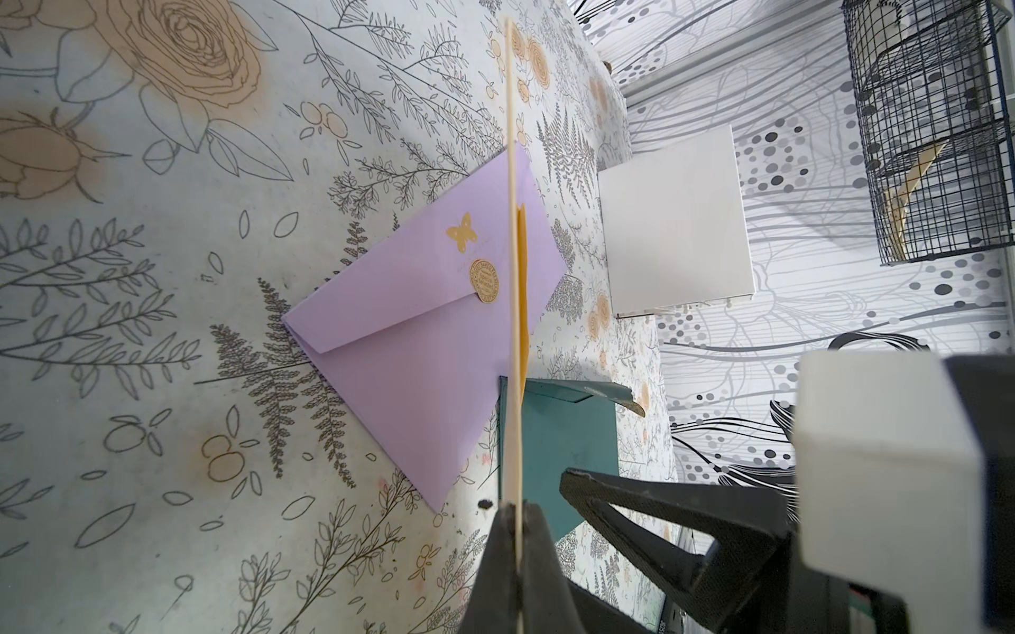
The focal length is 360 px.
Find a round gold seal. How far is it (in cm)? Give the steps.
Pixel: (484, 280)
Edge pixels: (479, 259), (490, 302)
Span in pixels = √((490 − 479)² + (302 − 259)²) = 44 px
Actual span ≈ 2.6 cm
Distance from the camera = focal length × actual span ÷ span in pixels = 360 × 2.6 ÷ 44 = 21.3 cm
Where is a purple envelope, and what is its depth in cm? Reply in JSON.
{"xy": [396, 331], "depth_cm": 16.4}
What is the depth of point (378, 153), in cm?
16.5
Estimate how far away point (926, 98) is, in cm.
47.6
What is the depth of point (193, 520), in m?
0.098
